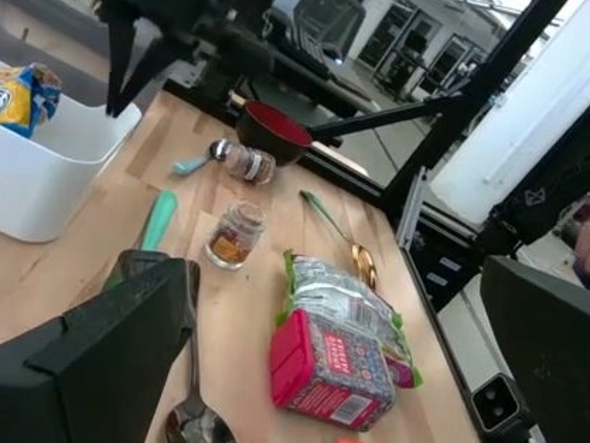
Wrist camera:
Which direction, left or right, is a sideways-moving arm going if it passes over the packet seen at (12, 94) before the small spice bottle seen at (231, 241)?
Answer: Right
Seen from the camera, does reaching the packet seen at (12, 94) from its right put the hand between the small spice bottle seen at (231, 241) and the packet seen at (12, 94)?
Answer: Yes
